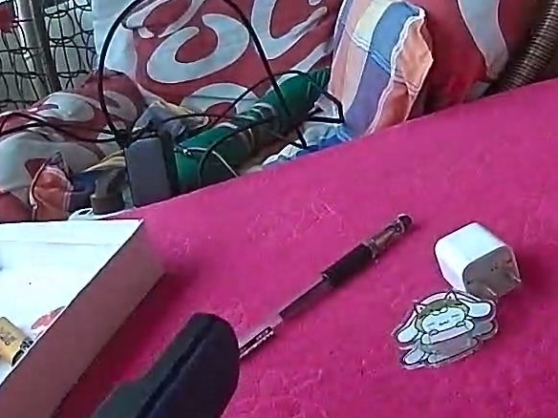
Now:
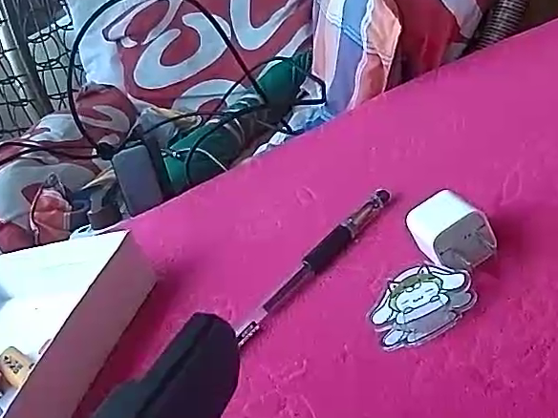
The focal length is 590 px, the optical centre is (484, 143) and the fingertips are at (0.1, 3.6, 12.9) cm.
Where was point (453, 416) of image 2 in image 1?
out of view
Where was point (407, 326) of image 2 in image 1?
[430, 347]
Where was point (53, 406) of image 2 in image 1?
[49, 387]
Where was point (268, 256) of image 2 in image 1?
[280, 265]
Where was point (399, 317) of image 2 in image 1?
[425, 338]
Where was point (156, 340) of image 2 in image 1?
[158, 334]
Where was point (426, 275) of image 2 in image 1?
[453, 301]
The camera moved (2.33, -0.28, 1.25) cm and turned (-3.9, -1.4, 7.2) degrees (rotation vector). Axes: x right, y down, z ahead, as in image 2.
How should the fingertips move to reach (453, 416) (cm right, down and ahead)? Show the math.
In image 1: out of view, so can't triangulate
Depth ≈ 18.6 cm
Right of the camera ≈ -1.1 cm
Down from the camera ≈ 9.3 cm
Offset = (right, down, depth) − fingertips = (-1.1, 9.3, 18.6) − (0.1, 3.6, 12.9) = (-1.2, 5.7, 5.7) cm
If I closed now, would that point be between the fingertips? no
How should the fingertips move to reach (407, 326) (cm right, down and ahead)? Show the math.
In image 1: (430, 347)
Lens distortion: small
Corrected for the turn = (430, 347) rotated by (3.9, 1.4, -7.2) degrees = (468, 307)
Shift in x = 468 − 407 = 61 px
Pixels from centre = 468 − 484 = -16 px
Depth = (focal length × move right − pixels from centre × move ahead) ÷ shift = (590 × 2.33 − (-16) × 1.25) ÷ 61 = (1374.7 − (-20)) ÷ 61 = 1394.7 ÷ 61 = 22.9 cm
Right of the camera ≈ -3.1 cm
Down from the camera ≈ 7.4 cm
Offset = (right, down, depth) − fingertips = (-3.1, 7.4, 22.9) − (0.1, 3.6, 12.9) = (-3.2, 3.8, 10.0) cm
If I closed now, would that point be between the fingertips? no
